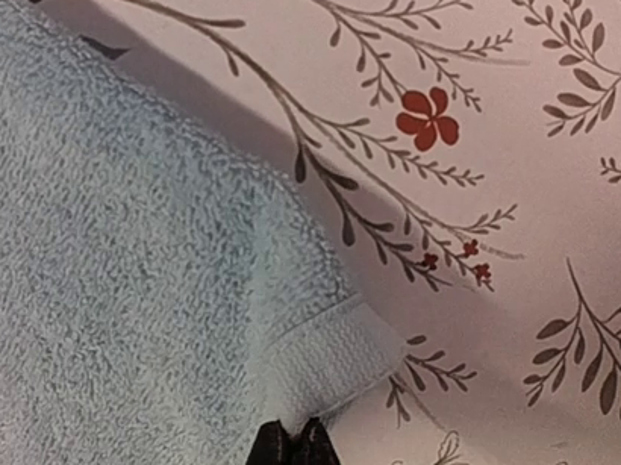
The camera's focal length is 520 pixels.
To back away from the pale blue terry towel at 65,300, should the gripper move toward the right or left side of the image?
Answer: right
Which direction of camera yaw, left or right, would take the floral cloth at 486,28 farther from the middle of the image?
Answer: left
